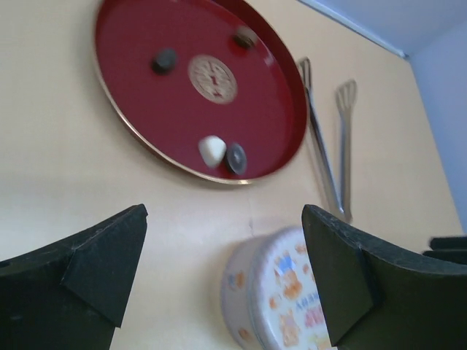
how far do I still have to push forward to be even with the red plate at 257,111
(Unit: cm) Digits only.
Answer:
24.7
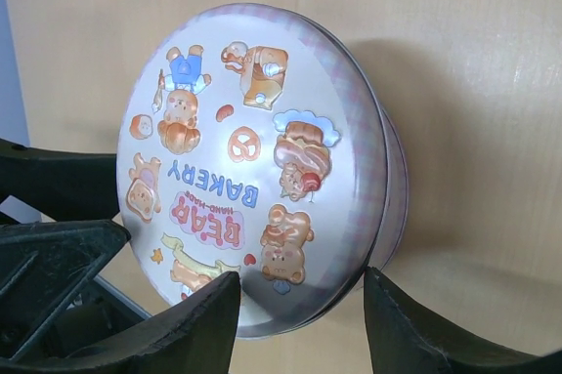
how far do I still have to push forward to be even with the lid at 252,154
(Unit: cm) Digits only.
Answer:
3.0
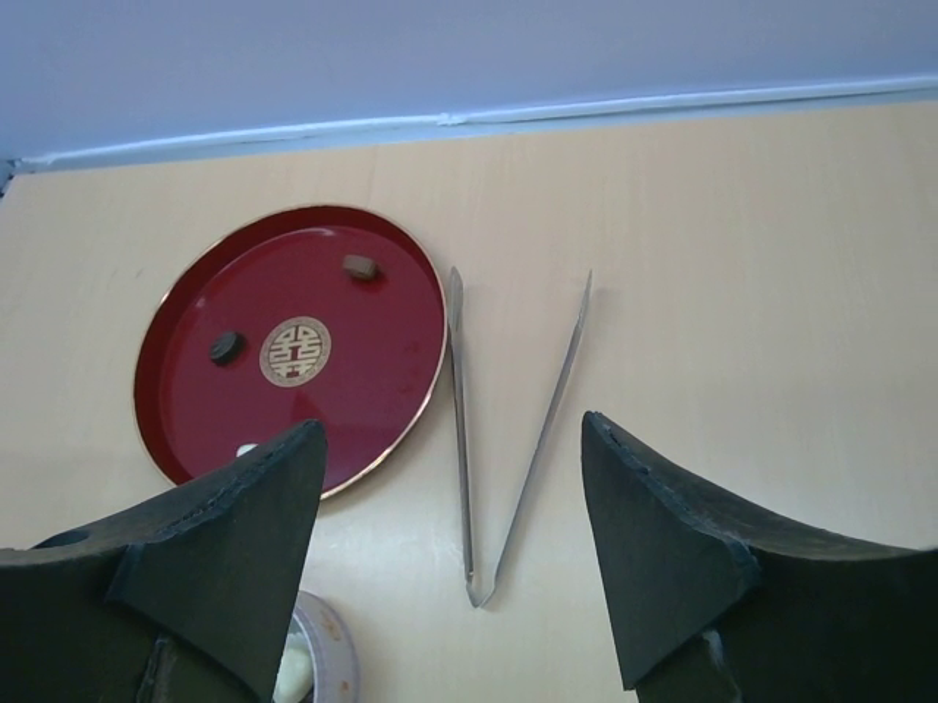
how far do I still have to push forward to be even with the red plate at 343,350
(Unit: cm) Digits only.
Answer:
25.7
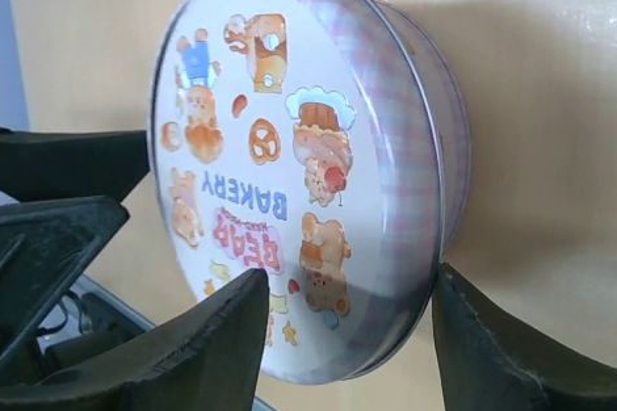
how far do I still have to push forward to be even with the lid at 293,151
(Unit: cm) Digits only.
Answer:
2.3
